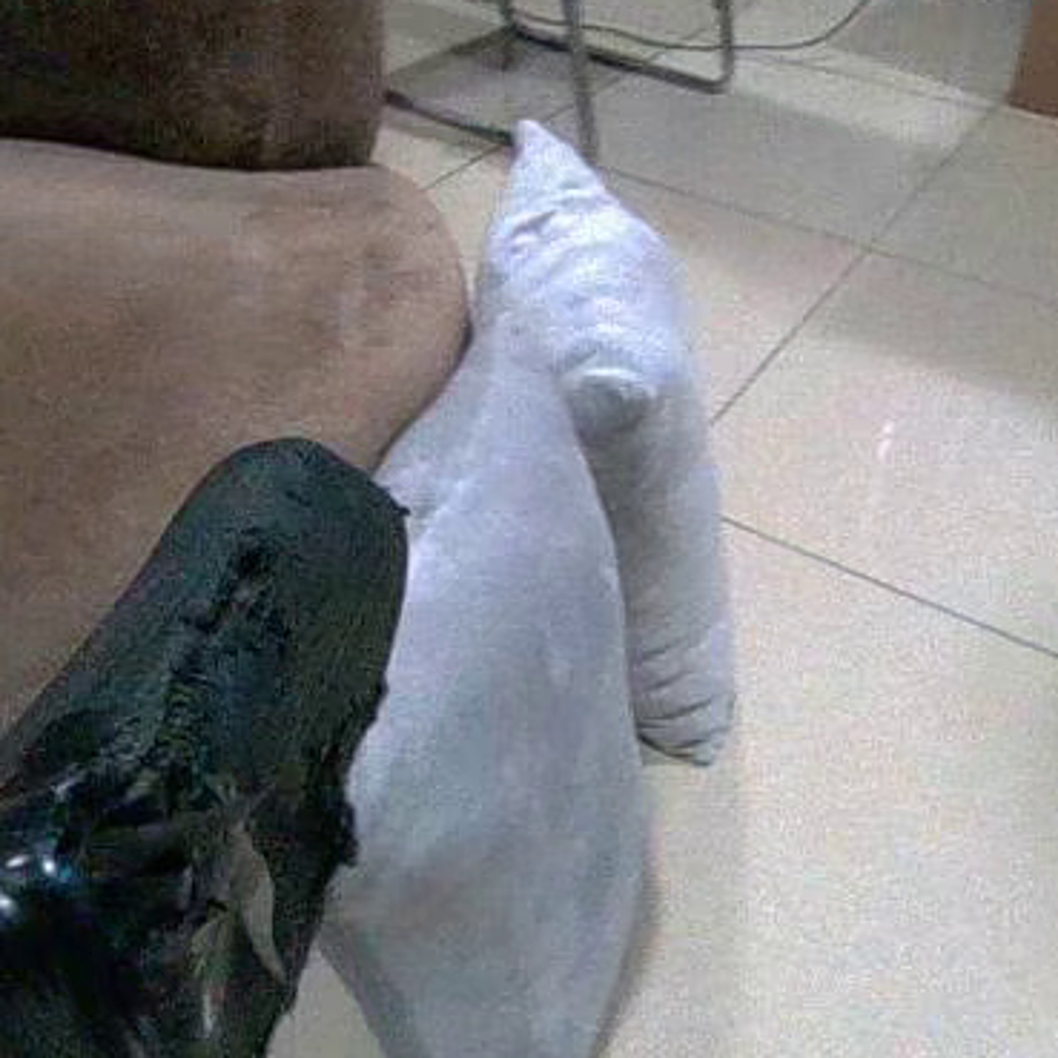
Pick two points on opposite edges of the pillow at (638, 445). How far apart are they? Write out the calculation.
Real span ~ 42.9 cm
Endpoints: (519, 126), (733, 698)
Span in the image = sqrt((733 - 519)**2 + (698 - 126)**2) = 611 px
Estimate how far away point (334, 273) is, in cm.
63.0
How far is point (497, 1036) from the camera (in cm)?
52.4
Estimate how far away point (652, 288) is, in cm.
67.4
